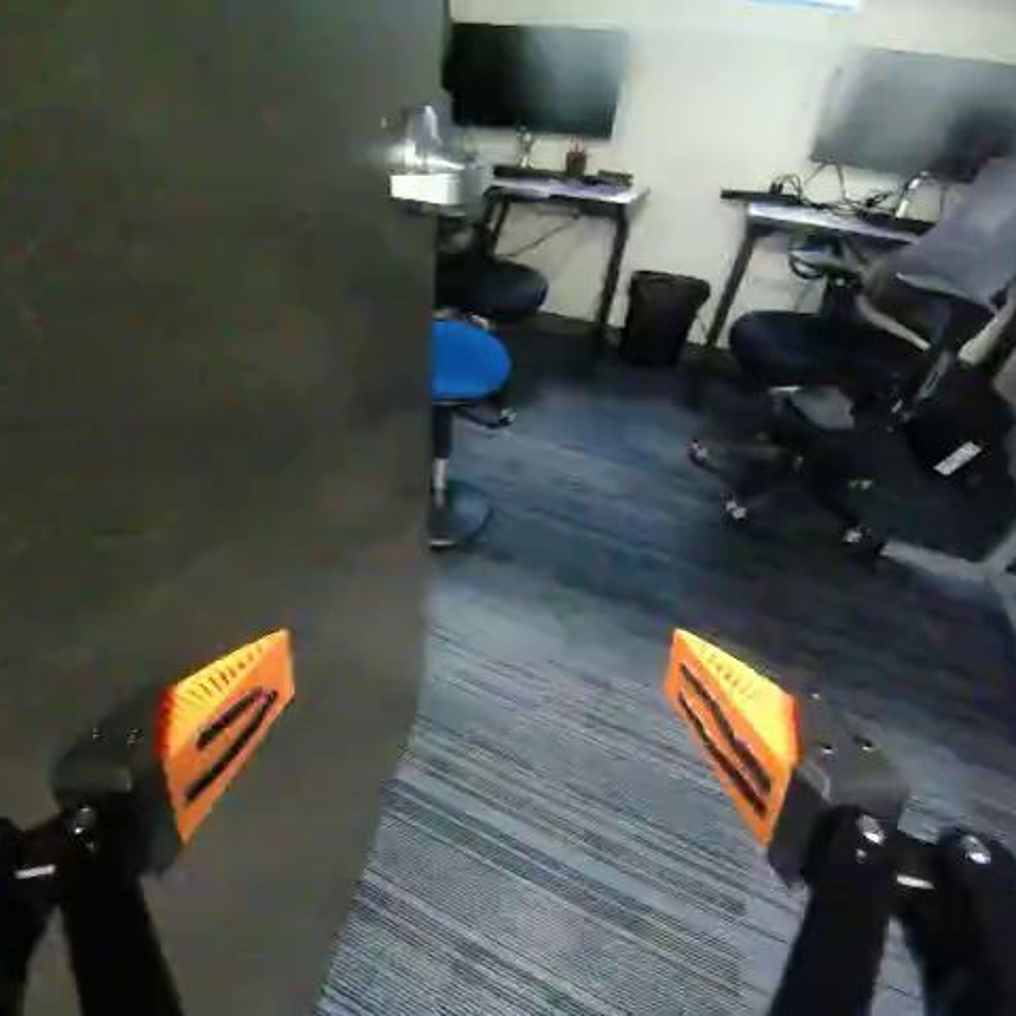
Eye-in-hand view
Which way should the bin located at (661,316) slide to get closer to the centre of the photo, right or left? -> Left
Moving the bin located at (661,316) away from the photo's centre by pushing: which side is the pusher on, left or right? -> Left
